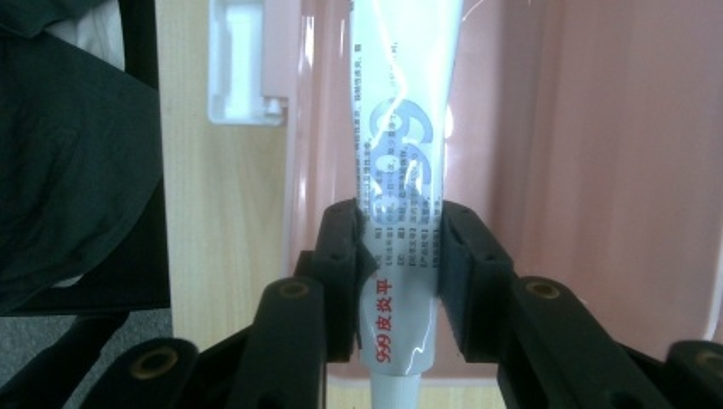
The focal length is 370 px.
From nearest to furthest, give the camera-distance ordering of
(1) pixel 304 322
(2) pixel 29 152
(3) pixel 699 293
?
(1) pixel 304 322 → (3) pixel 699 293 → (2) pixel 29 152

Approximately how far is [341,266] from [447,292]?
26 millimetres

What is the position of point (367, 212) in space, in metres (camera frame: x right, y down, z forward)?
(0.002, 0.001, 0.081)

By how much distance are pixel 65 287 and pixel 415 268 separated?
45.2 cm

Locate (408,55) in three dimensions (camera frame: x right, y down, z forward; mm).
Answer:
(10, -30, 75)

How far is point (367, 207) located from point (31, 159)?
1.094 ft

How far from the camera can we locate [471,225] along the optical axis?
0.265 ft

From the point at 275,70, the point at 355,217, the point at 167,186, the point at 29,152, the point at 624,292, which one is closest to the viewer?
the point at 355,217

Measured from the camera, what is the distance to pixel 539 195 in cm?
24.2

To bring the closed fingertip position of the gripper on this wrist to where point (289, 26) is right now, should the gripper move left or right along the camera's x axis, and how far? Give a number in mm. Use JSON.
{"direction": "left", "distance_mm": 29}

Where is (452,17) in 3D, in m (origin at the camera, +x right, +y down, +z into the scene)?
(0.019, -0.038, 0.074)

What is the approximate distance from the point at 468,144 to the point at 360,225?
175 mm

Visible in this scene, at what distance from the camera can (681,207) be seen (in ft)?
0.464

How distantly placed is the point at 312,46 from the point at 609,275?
0.643ft

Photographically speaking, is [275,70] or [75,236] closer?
[275,70]

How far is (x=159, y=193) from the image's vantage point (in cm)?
31.9

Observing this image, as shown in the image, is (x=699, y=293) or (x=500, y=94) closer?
(x=699, y=293)

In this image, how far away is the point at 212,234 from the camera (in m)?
0.240

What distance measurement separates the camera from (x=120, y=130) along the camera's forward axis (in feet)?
0.983

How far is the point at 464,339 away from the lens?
73 mm

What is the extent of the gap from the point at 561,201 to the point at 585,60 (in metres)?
0.080

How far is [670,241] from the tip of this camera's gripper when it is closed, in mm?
118

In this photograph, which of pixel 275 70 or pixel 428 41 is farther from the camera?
pixel 275 70

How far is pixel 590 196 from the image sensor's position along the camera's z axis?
193mm

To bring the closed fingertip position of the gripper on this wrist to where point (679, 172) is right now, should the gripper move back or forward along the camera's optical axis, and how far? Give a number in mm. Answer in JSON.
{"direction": "forward", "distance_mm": 31}

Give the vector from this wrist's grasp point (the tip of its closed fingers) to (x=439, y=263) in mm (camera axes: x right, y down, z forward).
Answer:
(9, 5, -29)

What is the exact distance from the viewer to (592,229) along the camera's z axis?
0.191m
